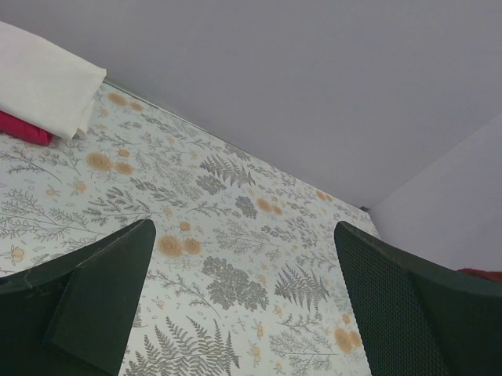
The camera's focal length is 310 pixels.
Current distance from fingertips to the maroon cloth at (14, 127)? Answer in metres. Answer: 0.432 m
